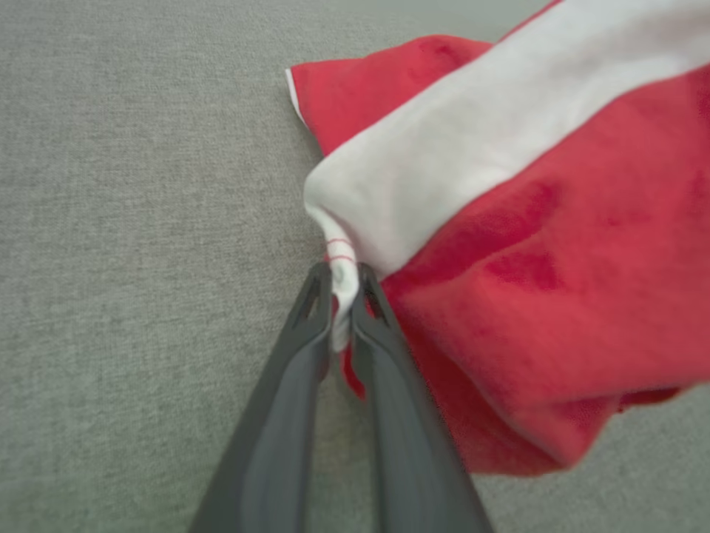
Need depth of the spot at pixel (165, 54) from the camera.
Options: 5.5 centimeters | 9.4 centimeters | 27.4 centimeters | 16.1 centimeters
16.1 centimeters

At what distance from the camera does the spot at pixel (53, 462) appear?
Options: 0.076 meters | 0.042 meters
0.076 meters

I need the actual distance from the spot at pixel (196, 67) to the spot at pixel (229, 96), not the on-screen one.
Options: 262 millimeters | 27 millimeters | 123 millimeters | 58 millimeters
27 millimeters

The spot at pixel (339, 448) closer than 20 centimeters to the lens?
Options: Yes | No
Yes

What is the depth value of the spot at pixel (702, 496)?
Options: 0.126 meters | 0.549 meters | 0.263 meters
0.126 meters

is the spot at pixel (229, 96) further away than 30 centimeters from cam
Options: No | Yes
No

